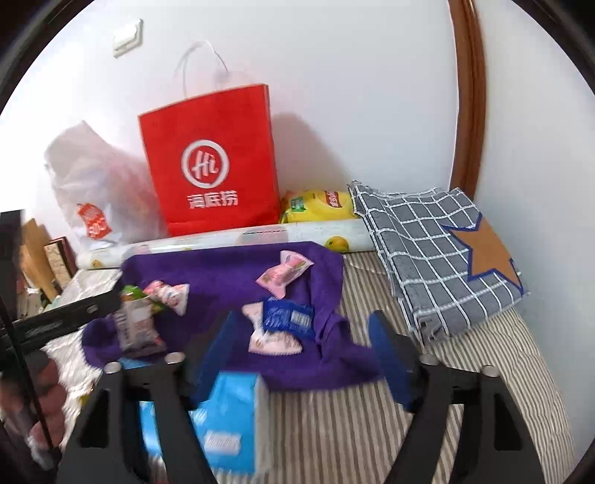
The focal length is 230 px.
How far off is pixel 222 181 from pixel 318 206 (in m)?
0.178

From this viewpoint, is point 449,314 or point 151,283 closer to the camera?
point 449,314

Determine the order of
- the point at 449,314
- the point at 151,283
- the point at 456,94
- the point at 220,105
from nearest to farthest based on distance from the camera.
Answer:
the point at 449,314, the point at 220,105, the point at 151,283, the point at 456,94

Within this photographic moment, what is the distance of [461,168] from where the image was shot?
0.446 m

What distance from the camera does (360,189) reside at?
0.365 metres

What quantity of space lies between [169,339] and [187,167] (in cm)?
26.9

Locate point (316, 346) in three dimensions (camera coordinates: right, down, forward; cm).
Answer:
(1.5, 9.5, 22.4)

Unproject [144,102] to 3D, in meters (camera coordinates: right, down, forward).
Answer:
(-0.350, -0.334, 0.334)

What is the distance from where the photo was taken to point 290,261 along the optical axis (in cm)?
31.0

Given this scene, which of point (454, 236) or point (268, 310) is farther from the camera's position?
point (454, 236)

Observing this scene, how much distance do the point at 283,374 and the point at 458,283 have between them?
25.9 centimetres

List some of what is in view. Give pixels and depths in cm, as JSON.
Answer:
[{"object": "blue candy", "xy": [288, 317], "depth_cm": 23.8}, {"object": "blue tissue pack", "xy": [227, 421], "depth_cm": 12.7}, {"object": "purple towel", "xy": [223, 268], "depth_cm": 34.1}]

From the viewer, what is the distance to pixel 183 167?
1.082ft

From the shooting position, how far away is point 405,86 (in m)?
0.365

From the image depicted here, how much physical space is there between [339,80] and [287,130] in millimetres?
154

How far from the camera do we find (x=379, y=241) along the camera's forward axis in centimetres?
33.6

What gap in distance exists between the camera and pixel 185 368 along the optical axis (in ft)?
0.208

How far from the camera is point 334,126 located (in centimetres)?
42.1
